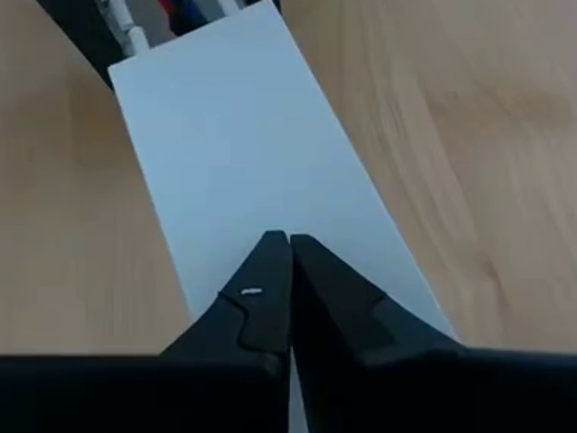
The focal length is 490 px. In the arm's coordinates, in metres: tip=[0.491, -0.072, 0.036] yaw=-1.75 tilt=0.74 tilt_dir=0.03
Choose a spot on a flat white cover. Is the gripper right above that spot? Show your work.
Flat white cover: at (254, 155)
Where the gripper would land: (295, 279)
Gap right in the image ≈ -0.005 m
Gap up in the image ≈ 0.021 m
Image right, in the arm's axes = (cos(yaw), sin(yaw)) = (cos(-1.75), sin(-1.75)) = (-0.178, -0.984)
Image up, in the arm's axes = (-sin(yaw), cos(yaw)) = (0.984, -0.178)
Move = gap right × image right + gap up × image up = -0.005 × (-0.178, -0.984) + 0.021 × (0.984, -0.178) = (0.022, 0.001) m
Goal = tip + move = (0.491, -0.072) + (0.022, 0.001) = (0.513, -0.071) m
Distance to move = √(0.022² + 0.001²) = 0.022 m
Lined up (within 0.02 m)? 0.022 ≥ 0.02, so no
